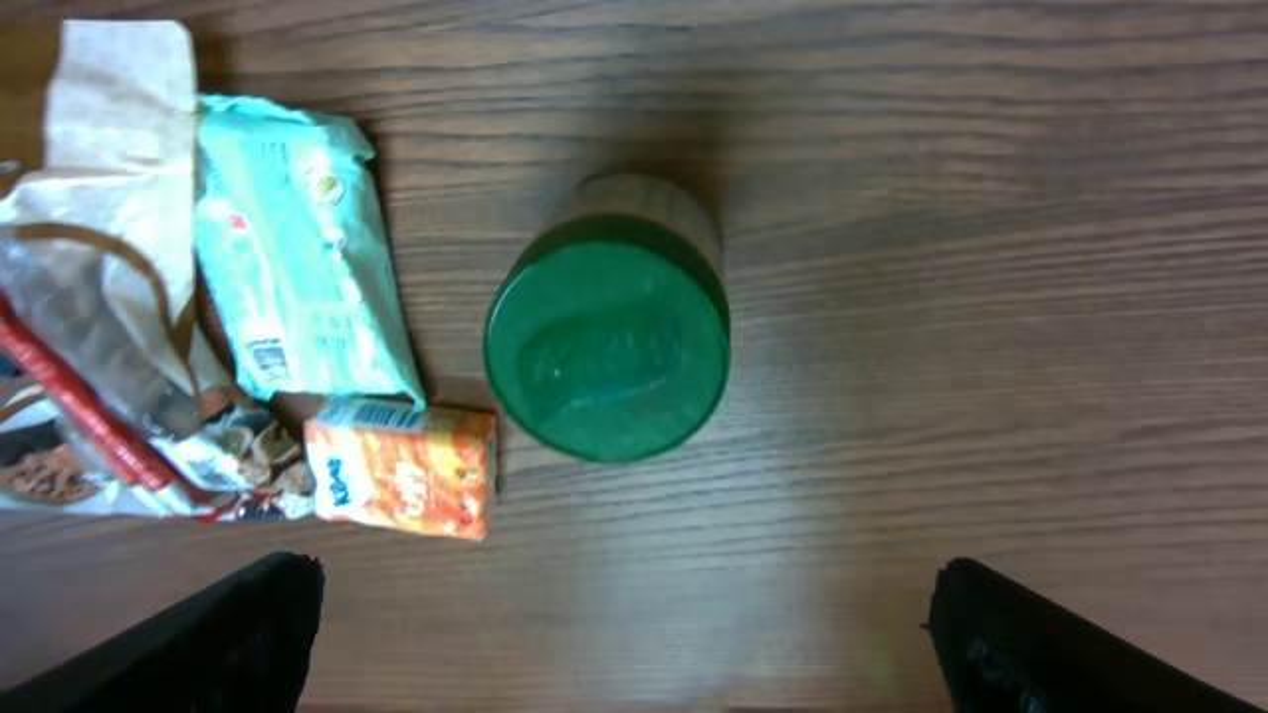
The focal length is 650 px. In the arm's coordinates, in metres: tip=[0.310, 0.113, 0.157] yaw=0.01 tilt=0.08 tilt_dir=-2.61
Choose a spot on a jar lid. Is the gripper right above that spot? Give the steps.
Jar lid: at (609, 315)
Going straight down, the gripper lands at: (652, 347)
Error right in the picture ≈ -0.012 m
Error up in the picture ≈ 0.008 m
Picture right, in the arm's axes = (cos(yaw), sin(yaw)) = (cos(0.01), sin(0.01)) = (1.000, 0.010)
Picture up, in the arm's axes = (-sin(yaw), cos(yaw)) = (-0.010, 1.000)
Move = error right × picture right + error up × picture up = -0.012 × (1.000, 0.010) + 0.008 × (-0.010, 1.000) = (-0.012, 0.008) m
Goal = tip + move = (0.310, 0.113) + (-0.012, 0.008) = (0.298, 0.121) m
Length of the move = √((-0.012)² + 0.008²) = 0.014 m
Lined up (within 0.02 m)? 0.014 < 0.02, so yes
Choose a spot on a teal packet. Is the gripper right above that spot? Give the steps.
Teal packet: at (292, 250)
Going straight down, the gripper lands at: (652, 347)
Error right in the picture ≈ -0.131 m
Error up in the picture ≈ 0.003 m
Picture right, in the arm's axes = (cos(yaw), sin(yaw)) = (cos(0.01), sin(0.01)) = (1.000, 0.010)
Picture up, in the arm's axes = (-sin(yaw), cos(yaw)) = (-0.010, 1.000)
Move = error right × picture right + error up × picture up = -0.131 × (1.000, 0.010) + 0.003 × (-0.010, 1.000) = (-0.131, 0.002) m
Goal = tip + move = (0.310, 0.113) + (-0.131, 0.002) = (0.179, 0.115) m
Length of the move = √((-0.131)² + 0.002²) = 0.131 m
Lined up (within 0.02 m)? 0.131 ≥ 0.02, so no
